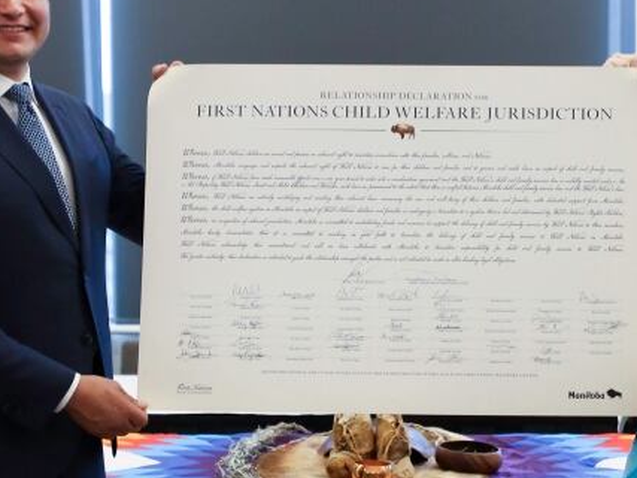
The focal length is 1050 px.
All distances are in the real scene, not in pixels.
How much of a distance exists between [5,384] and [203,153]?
1.73ft

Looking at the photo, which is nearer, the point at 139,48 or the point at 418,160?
the point at 418,160

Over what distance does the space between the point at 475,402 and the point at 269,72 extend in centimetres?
70

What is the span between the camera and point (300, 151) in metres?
1.89

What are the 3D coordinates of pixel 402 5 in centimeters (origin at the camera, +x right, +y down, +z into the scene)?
(40, -112, 503)

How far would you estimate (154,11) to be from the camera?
511 cm

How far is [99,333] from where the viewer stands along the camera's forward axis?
1.84 meters

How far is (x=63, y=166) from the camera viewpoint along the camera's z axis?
1862 mm

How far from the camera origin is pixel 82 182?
6.08ft

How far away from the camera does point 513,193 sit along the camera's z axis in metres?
1.85

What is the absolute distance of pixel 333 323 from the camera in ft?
6.17

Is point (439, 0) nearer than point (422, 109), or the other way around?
point (422, 109)

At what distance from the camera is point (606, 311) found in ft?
5.97

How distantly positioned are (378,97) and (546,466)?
3.29 feet

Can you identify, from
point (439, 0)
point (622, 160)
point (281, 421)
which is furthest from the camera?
point (439, 0)

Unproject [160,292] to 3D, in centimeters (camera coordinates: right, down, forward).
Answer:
(-28, 9, 189)

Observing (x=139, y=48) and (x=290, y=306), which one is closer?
(x=290, y=306)

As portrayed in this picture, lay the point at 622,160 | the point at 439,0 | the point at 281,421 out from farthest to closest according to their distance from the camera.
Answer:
the point at 439,0
the point at 281,421
the point at 622,160

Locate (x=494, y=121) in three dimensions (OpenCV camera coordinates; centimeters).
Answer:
(32, -21, 187)

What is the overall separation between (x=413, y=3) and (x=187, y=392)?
11.5 ft

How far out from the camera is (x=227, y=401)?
1.88 m

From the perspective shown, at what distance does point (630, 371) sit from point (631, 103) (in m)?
0.47

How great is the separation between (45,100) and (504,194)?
837 millimetres
